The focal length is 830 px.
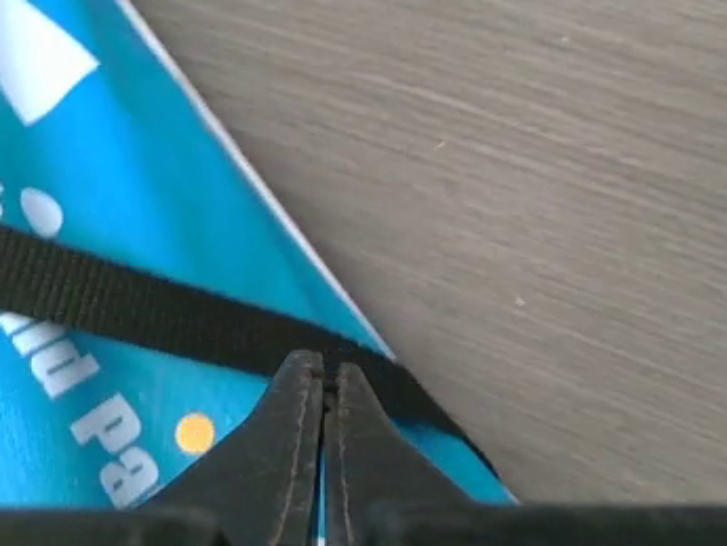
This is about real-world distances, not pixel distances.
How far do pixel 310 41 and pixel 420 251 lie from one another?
3.11 inches

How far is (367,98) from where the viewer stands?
0.844 feet

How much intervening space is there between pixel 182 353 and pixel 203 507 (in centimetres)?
8.9

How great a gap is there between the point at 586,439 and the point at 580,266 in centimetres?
4.8

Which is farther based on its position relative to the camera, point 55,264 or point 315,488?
point 55,264

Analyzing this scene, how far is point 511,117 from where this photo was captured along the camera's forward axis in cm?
24.8

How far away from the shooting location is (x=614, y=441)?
0.729 ft

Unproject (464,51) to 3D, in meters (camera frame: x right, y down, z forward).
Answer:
(0.031, -0.068, 0.255)

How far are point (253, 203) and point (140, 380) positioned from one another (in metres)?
0.054

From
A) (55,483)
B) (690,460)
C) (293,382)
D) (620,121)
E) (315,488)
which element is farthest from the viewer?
(620,121)

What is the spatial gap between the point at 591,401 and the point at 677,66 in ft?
0.332

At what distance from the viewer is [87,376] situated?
0.161m

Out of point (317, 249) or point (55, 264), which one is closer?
point (55, 264)

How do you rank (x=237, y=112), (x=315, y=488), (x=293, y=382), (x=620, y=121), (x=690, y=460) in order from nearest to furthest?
(x=315, y=488), (x=293, y=382), (x=690, y=460), (x=620, y=121), (x=237, y=112)

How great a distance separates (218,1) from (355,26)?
0.049m

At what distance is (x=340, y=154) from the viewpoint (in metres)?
0.254

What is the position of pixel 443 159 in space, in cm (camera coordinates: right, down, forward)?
(2.4, -3.4, 24.9)

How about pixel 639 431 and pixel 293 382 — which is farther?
pixel 639 431

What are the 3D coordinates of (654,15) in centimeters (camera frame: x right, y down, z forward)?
(8.6, -7.7, 24.8)

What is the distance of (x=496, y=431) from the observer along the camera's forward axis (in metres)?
0.228

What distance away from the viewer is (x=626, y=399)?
0.736 ft

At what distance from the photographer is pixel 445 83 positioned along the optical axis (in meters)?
0.254

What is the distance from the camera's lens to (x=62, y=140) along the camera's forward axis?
0.178 m
